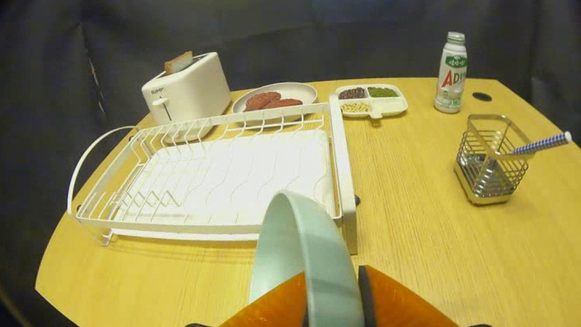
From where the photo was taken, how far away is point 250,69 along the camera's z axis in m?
0.83

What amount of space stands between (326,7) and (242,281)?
0.84 m

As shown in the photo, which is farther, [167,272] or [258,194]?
[258,194]

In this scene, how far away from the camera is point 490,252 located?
0.682 ft

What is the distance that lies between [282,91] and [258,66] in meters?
0.24

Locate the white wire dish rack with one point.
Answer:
(210, 182)

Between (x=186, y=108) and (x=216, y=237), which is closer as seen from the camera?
(x=216, y=237)

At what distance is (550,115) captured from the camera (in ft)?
1.98

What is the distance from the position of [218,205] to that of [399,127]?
14.53 inches

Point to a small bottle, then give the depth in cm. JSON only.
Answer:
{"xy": [450, 72], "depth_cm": 42.5}

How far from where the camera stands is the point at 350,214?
0.689 ft

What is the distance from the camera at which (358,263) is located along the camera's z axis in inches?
9.89

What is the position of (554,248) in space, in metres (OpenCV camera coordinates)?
(0.296, 0.117, 0.168)

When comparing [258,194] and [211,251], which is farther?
[258,194]

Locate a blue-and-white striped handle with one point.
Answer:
[542, 143]

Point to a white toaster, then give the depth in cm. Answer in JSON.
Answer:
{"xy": [187, 87], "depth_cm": 48.0}

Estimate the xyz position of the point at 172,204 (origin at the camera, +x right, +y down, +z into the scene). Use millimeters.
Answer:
(-200, 75, 403)

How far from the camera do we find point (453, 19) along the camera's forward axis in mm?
649

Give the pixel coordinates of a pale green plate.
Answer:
(306, 268)

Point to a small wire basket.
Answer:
(487, 167)

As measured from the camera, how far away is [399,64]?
78.4cm

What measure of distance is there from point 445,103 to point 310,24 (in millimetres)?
517

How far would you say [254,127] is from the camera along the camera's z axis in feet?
1.73
